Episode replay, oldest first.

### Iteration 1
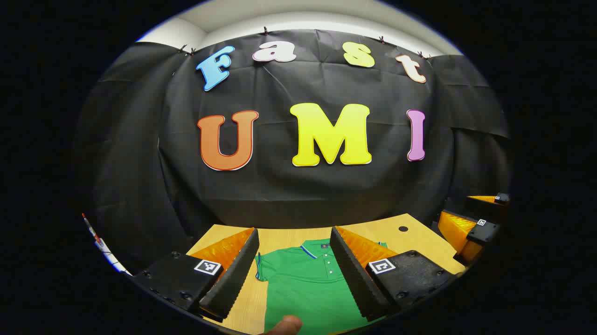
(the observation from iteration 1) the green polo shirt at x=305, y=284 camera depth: 319 mm.

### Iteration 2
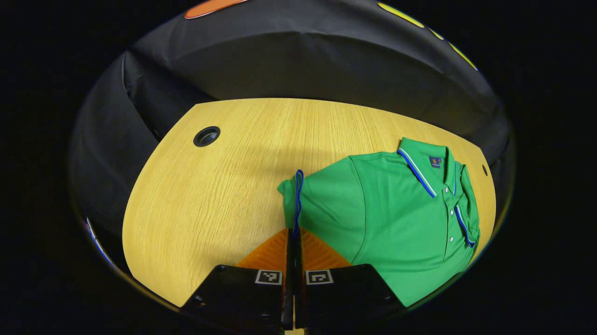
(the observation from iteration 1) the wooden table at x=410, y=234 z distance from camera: 457 mm.
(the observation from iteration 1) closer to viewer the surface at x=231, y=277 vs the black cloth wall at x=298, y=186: The surface at x=231, y=277.
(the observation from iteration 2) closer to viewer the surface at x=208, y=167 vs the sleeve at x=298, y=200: The sleeve at x=298, y=200.
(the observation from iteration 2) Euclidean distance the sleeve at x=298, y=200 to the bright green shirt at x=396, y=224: 117 mm.
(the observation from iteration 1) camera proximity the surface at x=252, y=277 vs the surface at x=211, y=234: The surface at x=252, y=277.
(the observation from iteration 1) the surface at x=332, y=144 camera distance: 588 mm.
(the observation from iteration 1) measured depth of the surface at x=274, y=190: 629 mm.
